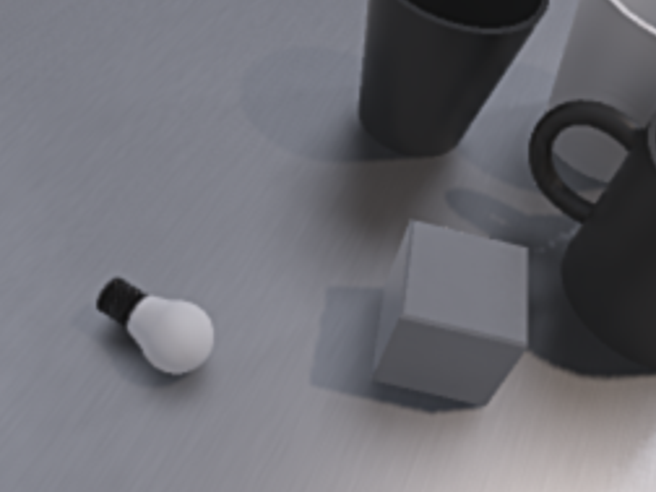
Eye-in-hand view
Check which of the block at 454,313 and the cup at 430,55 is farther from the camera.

the cup

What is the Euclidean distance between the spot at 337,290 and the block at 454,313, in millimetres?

about 64 millimetres

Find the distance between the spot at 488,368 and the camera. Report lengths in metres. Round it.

about 0.28 metres

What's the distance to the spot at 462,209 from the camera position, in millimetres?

about 356 millimetres

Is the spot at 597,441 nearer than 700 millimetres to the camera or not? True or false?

true

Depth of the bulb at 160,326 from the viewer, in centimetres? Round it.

about 27 centimetres

